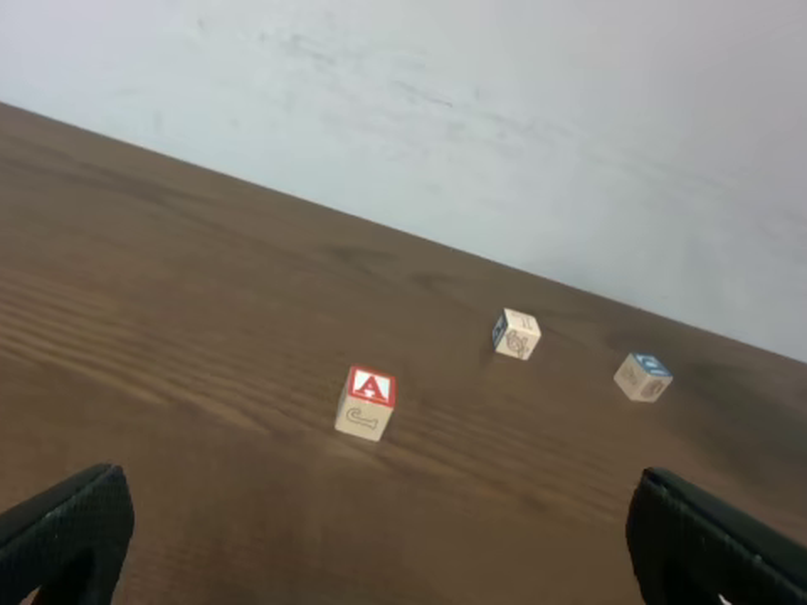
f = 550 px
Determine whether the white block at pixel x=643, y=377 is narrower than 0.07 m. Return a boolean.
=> True
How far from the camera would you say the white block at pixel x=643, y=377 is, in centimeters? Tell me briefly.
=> The white block at pixel x=643, y=377 lies at roughly 46.4 cm from the camera.
